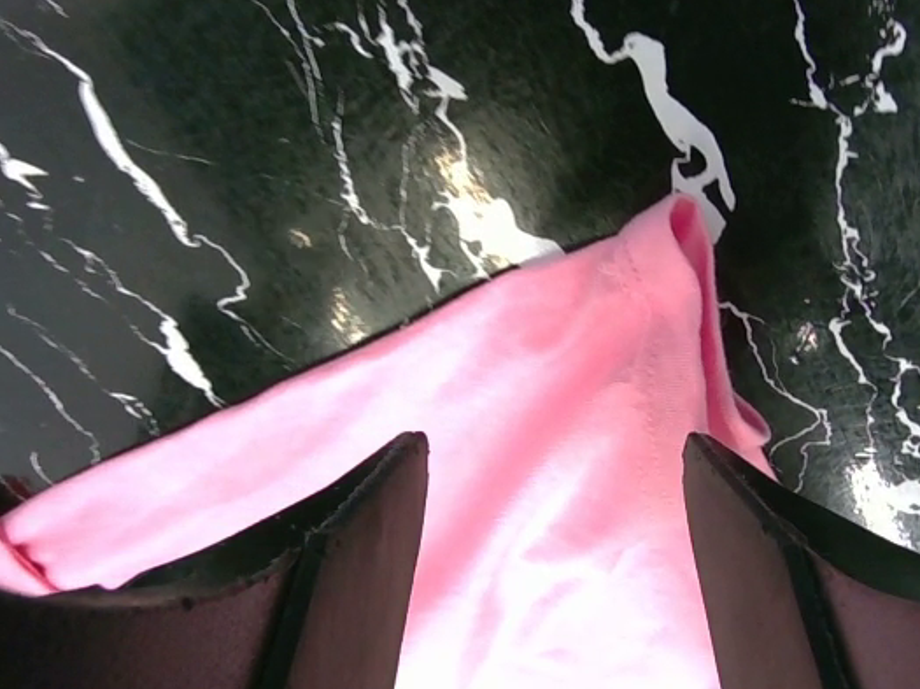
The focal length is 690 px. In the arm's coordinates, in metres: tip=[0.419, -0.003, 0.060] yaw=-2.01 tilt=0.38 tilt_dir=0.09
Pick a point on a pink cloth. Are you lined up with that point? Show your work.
Pink cloth: pixel (559, 384)
Where the gripper would land: (586, 348)
Gap right in the picture ≈ -0.008 m
Gap up in the picture ≈ -0.014 m
Picture right, in the arm's axes = (cos(yaw), sin(yaw)) = (cos(-2.01), sin(-2.01)) = (-0.425, -0.905)
Picture up, in the arm's axes = (-sin(yaw), cos(yaw)) = (0.905, -0.425)
Move = gap right × picture right + gap up × picture up = -0.008 × (-0.425, -0.905) + (-0.014) × (0.905, -0.425) = (-0.009, 0.013) m
New position = tip + move = (0.419, -0.003) + (-0.009, 0.013) = (0.410, 0.010) m
Distance to move = √((-0.009)² + 0.013²) = 0.016 m
Lined up (within 0.02 m)? 0.016 < 0.02, so yes
